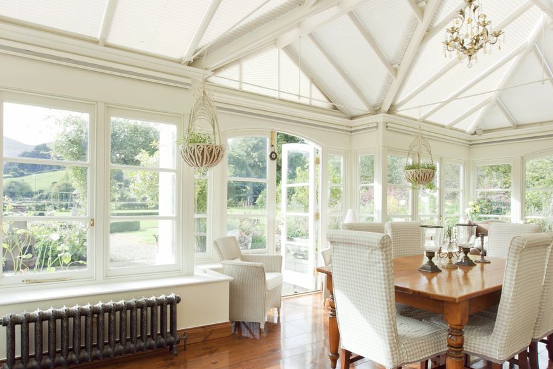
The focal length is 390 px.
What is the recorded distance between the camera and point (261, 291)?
12.7 ft

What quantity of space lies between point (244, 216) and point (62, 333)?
2526mm

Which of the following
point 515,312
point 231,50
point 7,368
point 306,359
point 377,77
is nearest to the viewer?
point 515,312

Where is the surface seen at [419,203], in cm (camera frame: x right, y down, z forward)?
(232, 31, 630)

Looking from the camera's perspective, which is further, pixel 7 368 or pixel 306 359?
pixel 306 359

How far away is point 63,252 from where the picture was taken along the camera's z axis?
3353 millimetres

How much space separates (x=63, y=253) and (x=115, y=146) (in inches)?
41.0

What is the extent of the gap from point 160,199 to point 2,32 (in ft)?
5.84

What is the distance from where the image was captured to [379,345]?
7.35 ft

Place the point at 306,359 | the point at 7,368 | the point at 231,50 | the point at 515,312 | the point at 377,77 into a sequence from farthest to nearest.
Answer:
the point at 377,77 > the point at 231,50 > the point at 306,359 > the point at 7,368 > the point at 515,312

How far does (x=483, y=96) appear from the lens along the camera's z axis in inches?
233

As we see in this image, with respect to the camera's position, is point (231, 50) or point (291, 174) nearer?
point (231, 50)

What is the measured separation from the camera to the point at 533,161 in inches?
254

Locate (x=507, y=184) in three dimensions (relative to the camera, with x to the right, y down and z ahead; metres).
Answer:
(4.01, 0.01, 6.73)

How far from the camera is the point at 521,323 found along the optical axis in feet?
7.73

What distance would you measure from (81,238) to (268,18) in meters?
2.59

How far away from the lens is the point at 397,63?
480cm

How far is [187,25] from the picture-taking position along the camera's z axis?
11.4ft

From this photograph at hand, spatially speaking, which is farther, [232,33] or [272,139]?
[272,139]

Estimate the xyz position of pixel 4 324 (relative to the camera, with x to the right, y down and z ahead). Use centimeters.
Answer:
(-189, 98, 268)

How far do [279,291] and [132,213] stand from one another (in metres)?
1.80

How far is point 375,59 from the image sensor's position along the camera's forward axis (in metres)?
4.78

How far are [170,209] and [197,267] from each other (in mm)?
804
